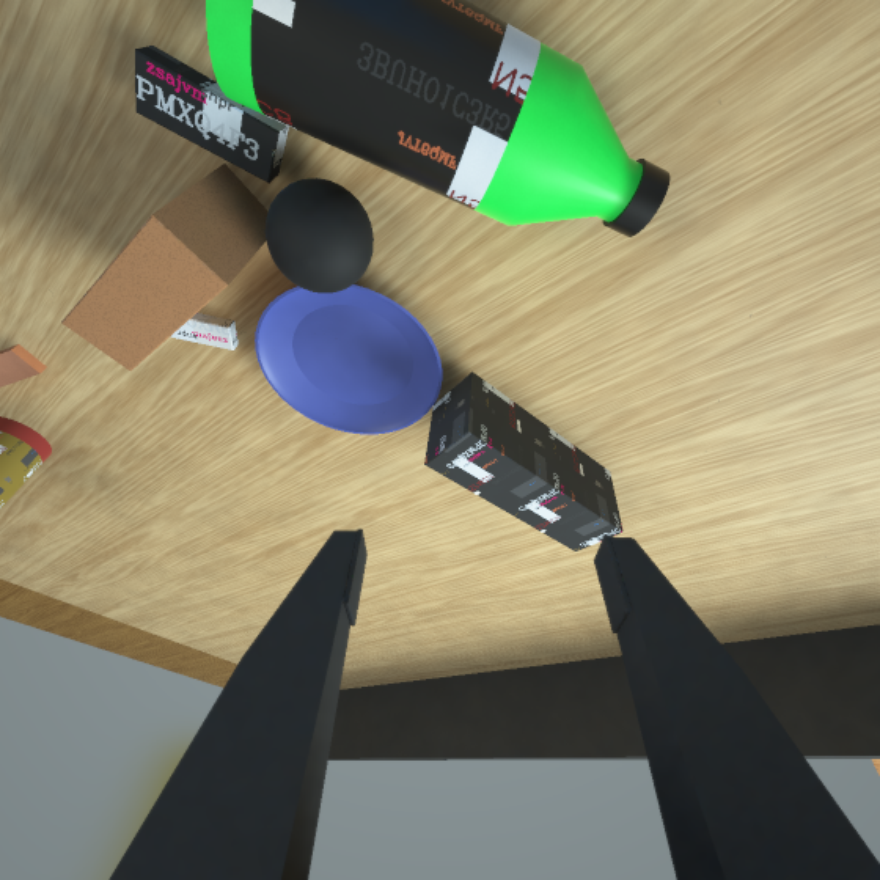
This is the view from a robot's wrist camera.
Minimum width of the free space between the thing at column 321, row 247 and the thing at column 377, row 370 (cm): 0.5 centimeters
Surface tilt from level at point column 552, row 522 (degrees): 0°
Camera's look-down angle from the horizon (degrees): 43°
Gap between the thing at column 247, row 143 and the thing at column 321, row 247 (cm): 0.9 centimeters
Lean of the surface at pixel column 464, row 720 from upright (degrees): 0°
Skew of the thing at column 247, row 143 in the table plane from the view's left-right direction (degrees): 27°
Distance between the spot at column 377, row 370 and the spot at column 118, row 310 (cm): 16.0 centimeters
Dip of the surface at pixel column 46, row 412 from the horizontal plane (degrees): 0°
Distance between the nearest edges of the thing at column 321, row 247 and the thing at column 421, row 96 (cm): 2.1 centimeters
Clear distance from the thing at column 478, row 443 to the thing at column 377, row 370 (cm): 0.6 centimeters
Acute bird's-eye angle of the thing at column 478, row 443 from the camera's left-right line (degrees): 39°
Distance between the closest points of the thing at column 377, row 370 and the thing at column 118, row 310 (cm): 2.7 centimeters
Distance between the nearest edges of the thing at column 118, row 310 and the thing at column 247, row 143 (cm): 0.9 centimeters
